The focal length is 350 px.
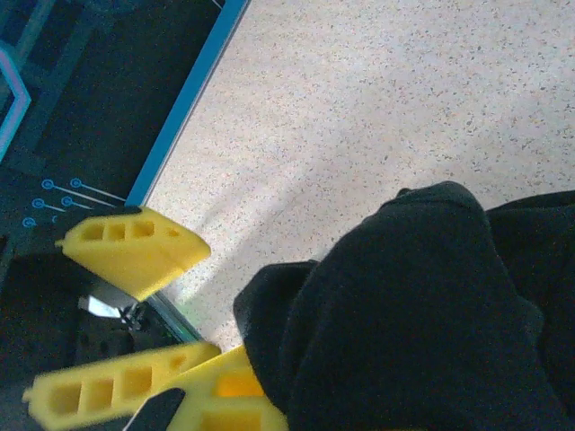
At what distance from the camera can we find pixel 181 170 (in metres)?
0.595

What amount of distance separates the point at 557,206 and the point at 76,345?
0.300 m

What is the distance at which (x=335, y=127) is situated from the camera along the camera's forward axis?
0.431 metres

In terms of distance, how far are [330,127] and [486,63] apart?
0.576 feet

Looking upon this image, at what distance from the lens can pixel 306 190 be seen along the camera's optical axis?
428mm

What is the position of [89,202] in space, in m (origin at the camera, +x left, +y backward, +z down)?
(0.370, -0.647, -0.031)

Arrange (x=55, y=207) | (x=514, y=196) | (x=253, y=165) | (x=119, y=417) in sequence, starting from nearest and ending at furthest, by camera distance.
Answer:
(x=119, y=417) → (x=514, y=196) → (x=253, y=165) → (x=55, y=207)

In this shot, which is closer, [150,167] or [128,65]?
[128,65]

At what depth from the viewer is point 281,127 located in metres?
0.484

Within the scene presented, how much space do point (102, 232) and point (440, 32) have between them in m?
0.396

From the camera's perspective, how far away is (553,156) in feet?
0.947

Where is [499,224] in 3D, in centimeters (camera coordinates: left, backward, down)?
(-14.4, -23.8, 0.4)

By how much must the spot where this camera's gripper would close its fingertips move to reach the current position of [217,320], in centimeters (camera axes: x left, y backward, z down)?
(9.2, -35.7, 9.5)

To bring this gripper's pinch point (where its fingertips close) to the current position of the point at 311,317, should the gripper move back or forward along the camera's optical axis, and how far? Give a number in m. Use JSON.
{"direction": "back", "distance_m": 0.018}

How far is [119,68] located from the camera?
605mm

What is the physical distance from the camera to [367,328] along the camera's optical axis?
6.7 cm

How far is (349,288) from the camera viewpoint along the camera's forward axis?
0.072 m

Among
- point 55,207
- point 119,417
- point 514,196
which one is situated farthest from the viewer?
point 55,207

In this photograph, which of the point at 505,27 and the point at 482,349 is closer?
the point at 482,349

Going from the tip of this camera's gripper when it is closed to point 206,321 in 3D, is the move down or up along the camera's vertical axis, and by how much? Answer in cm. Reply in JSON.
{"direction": "down", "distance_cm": 9.9}

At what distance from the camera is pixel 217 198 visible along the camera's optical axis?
20.46 inches

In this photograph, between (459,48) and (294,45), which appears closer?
(459,48)

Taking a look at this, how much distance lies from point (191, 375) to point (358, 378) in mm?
32

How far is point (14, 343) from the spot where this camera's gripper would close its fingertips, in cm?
12.1

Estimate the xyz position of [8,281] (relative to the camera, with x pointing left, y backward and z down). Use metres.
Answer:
(0.118, -0.146, 0.026)

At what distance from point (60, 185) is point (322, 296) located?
2.197 ft
